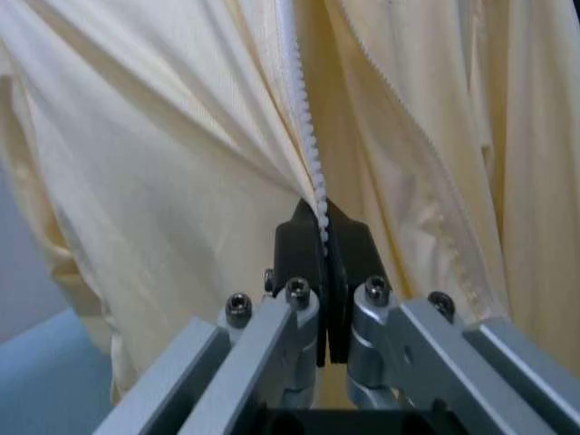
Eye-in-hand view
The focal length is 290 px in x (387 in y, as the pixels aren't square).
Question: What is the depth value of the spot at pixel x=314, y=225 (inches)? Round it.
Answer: about 5 inches

